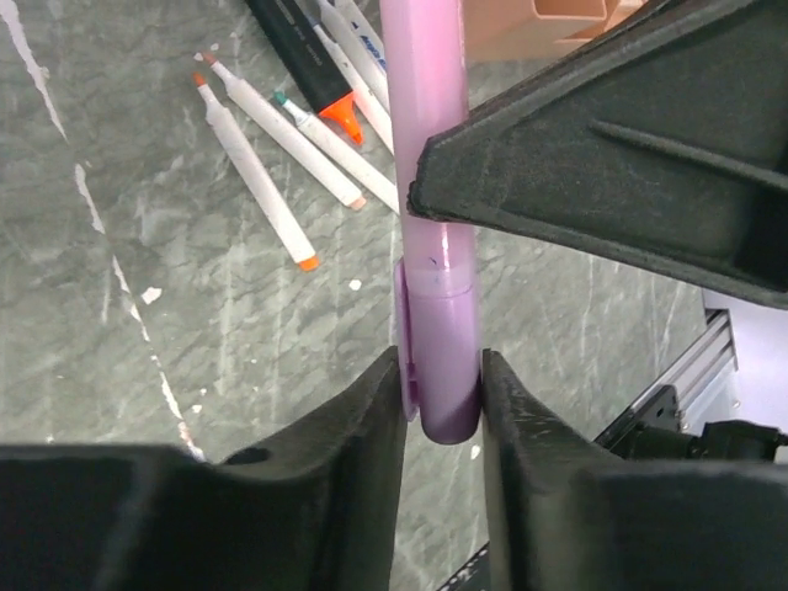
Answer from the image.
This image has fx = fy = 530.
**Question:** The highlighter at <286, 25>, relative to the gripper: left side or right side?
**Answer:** left

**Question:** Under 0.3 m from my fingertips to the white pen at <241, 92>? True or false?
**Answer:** true

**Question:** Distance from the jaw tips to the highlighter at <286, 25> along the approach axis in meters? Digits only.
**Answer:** 0.211

